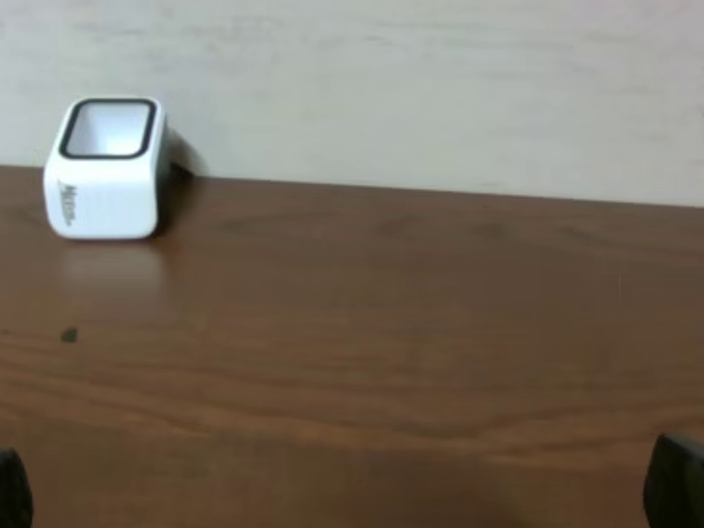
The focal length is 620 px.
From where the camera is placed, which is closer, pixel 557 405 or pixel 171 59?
pixel 557 405

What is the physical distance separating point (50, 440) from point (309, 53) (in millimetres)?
395

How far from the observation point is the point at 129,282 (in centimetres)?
44.0

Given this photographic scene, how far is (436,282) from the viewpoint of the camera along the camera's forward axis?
18.45 inches

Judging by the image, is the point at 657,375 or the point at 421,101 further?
the point at 421,101

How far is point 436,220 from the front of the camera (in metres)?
0.565

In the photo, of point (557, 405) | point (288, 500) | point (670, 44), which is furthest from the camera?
point (670, 44)

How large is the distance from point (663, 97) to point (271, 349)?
43.8cm

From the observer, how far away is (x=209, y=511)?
28.0cm

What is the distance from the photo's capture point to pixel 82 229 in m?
0.483

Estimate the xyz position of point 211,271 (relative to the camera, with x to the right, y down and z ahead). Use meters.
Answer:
(-0.108, 0.006, 0.463)

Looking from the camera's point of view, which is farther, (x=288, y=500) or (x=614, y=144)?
(x=614, y=144)

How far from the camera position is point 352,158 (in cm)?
60.8

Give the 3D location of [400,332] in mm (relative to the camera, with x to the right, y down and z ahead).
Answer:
(32, 46, 412)

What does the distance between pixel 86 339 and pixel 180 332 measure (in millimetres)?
59

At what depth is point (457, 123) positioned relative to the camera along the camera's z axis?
0.590m

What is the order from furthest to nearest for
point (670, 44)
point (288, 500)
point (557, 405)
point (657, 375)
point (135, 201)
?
point (670, 44) → point (135, 201) → point (657, 375) → point (557, 405) → point (288, 500)

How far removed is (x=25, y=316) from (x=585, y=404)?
35.9cm

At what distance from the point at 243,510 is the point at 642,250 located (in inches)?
16.33

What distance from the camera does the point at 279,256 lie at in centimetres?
48.7

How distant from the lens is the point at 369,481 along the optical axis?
30.2 cm

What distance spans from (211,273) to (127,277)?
0.061 m

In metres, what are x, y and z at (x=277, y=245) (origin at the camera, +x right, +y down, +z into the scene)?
(-0.062, -0.015, 0.506)
